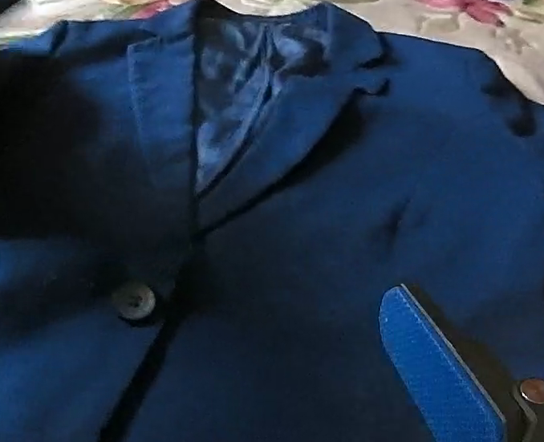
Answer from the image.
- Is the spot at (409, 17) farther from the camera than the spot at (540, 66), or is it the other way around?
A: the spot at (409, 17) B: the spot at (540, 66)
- A
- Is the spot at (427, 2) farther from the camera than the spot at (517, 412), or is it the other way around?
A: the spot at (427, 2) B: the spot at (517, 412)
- A
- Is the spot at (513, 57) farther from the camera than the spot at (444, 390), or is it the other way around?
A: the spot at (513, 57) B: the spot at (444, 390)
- A
